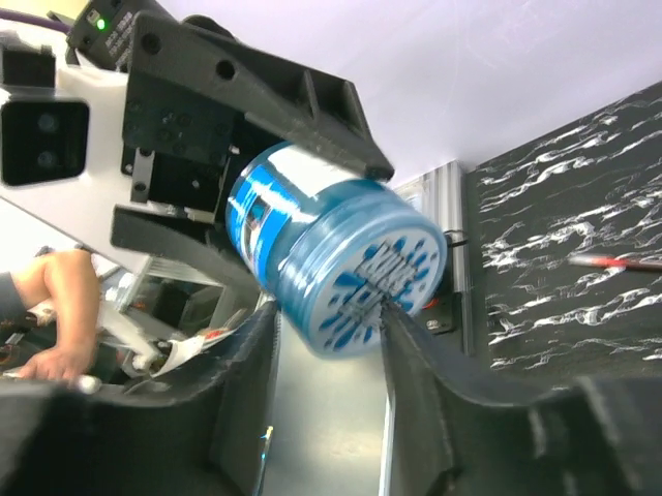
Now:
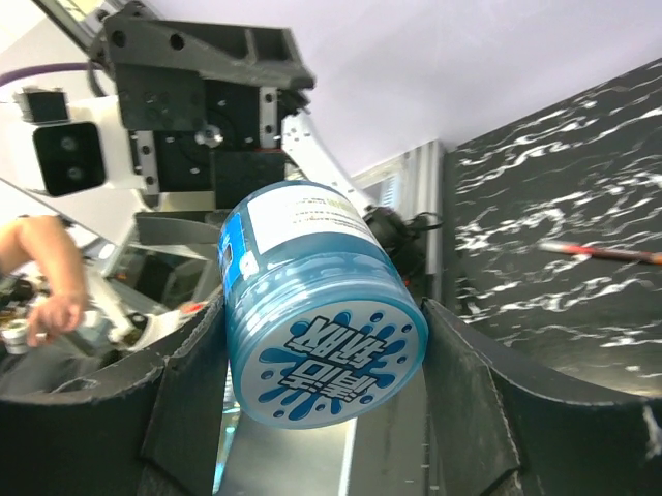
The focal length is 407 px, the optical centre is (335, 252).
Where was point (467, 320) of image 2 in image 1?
[500, 337]
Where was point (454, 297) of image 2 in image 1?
[485, 313]
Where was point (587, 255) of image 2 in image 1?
[620, 268]
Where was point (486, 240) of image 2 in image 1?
[514, 256]
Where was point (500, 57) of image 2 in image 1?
[517, 78]
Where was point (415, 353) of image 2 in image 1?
moved
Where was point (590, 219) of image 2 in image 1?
[620, 232]
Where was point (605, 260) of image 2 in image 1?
[640, 272]
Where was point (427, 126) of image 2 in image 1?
[447, 147]
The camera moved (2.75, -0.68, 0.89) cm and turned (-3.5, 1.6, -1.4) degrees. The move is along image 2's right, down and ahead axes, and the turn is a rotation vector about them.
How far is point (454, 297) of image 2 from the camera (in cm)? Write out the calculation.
Match in image 1: (485, 313)
Lens distortion: small
Without the rotation = (485, 313) rotated by (3.5, -1.6, 1.4) degrees = (470, 291)
Parallax in x = 470 - 454 = 16 px
Pixels from centre = 470 - 335 = 135 px
Depth = (focal length * move right - pixels from centre * move ahead) / parallax = (407 * 2.75 - 135 * 0.89) / 16 = (1119.25 - 120.15) / 16 = 999.1 / 16 = 62.4 cm
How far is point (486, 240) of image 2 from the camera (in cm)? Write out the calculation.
Match in image 1: (514, 256)
Lens distortion: small
Without the rotation = (514, 256) rotated by (3.5, -1.6, 1.4) degrees = (501, 235)
Parallax in x = 501 - 486 = 15 px
Pixels from centre = 501 - 335 = 166 px
Depth = (focal length * move right - pixels from centre * move ahead) / parallax = (407 * 2.75 - 166 * 0.89) / 15 = (1119.25 - 147.74) / 15 = 971.51 / 15 = 64.8 cm
